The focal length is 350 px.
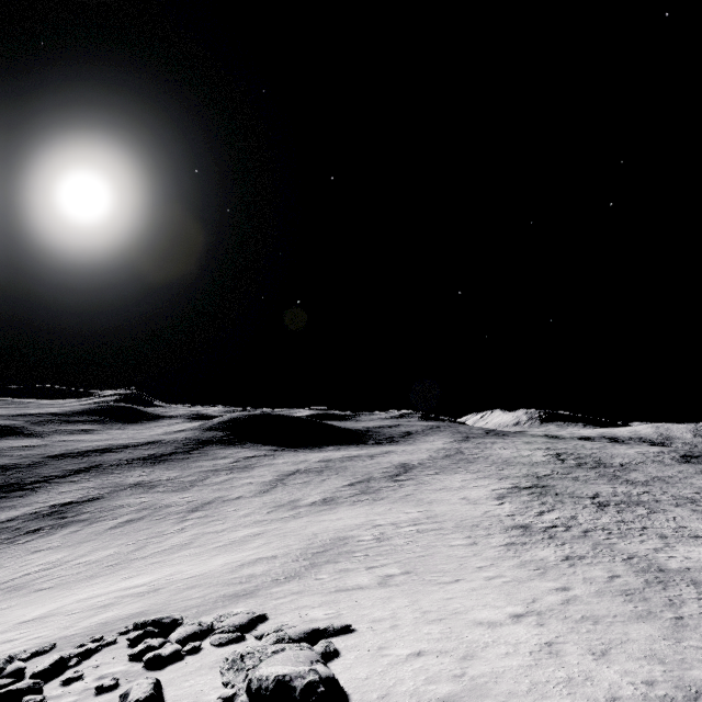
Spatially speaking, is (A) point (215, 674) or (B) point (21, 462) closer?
(A) point (215, 674)

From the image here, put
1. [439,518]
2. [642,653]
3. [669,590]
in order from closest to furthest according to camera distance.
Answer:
1. [642,653]
2. [669,590]
3. [439,518]

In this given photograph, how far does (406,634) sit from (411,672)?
2249mm

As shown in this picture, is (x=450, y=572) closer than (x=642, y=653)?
No

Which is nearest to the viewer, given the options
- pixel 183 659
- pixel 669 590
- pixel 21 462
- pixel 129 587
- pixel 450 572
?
pixel 183 659

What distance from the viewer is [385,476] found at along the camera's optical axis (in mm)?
51781

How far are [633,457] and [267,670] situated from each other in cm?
7708

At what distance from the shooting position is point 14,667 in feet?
34.4

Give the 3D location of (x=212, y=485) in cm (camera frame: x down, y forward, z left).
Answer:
(2071, 5409, 2138)

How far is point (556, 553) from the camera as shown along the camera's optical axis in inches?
707

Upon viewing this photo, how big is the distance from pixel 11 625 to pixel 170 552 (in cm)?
1120

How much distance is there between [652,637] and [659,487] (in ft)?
147

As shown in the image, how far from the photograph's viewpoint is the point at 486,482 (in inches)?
1794

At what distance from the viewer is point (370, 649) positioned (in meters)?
9.09

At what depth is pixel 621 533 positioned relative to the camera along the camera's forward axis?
22.4 metres

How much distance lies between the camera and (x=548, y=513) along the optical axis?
1144 inches

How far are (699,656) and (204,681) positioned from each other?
11282 mm

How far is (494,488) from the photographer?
136ft

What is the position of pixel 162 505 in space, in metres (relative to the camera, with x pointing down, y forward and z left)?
(20.22, 46.06, 24.69)

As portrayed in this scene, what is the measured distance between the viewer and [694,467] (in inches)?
2132

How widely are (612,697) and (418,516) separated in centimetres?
2499

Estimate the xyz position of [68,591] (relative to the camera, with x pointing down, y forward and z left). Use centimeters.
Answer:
(1508, 2198, 1769)

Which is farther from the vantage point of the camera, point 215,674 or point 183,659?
point 183,659
